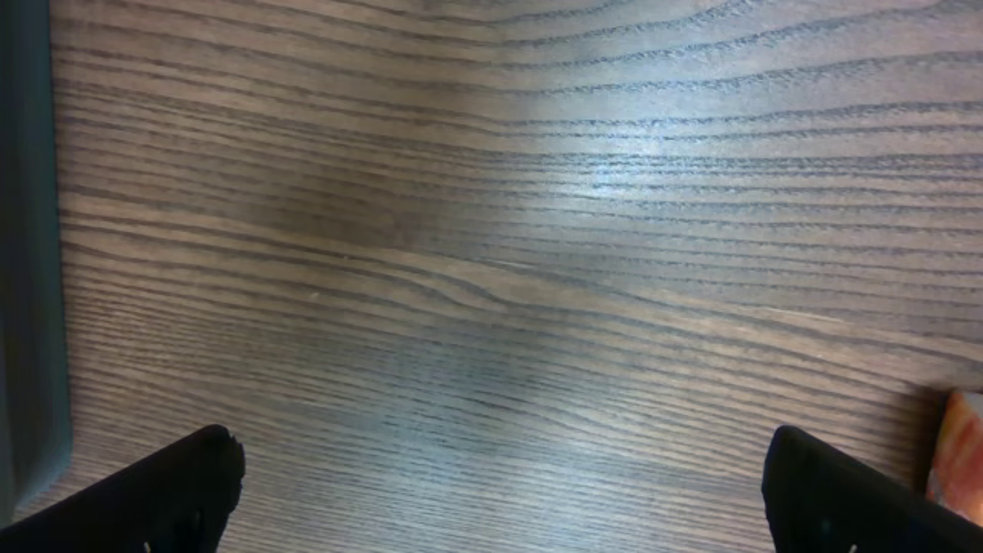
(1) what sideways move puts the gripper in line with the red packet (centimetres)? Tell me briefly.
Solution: Best guess: 17.9 cm right.
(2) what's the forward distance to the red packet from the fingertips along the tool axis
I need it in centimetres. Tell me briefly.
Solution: Something like 6.9 cm.
